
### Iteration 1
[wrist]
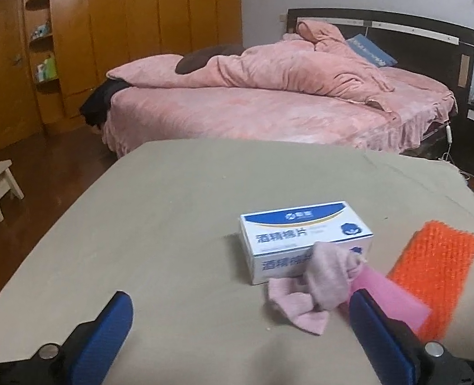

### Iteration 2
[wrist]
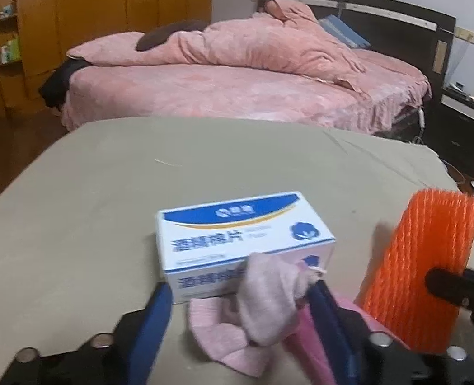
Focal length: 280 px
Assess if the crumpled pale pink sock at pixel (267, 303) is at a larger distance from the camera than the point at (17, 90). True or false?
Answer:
False.
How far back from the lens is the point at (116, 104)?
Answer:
0.757 meters.
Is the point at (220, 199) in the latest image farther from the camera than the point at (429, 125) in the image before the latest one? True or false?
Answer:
False.
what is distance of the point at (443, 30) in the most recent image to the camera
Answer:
1.344 meters.
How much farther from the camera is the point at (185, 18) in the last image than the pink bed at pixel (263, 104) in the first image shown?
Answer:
2.012 meters.
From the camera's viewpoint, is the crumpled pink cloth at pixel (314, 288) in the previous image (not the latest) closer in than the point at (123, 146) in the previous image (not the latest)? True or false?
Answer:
True.
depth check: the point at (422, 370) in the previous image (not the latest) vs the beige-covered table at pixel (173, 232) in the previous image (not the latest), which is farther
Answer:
The beige-covered table at pixel (173, 232) in the previous image (not the latest).
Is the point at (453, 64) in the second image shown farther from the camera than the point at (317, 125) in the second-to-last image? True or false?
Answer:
True.
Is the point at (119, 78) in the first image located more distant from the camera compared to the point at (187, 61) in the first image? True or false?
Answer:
True.
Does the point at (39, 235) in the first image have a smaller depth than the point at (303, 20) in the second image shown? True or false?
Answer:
True.
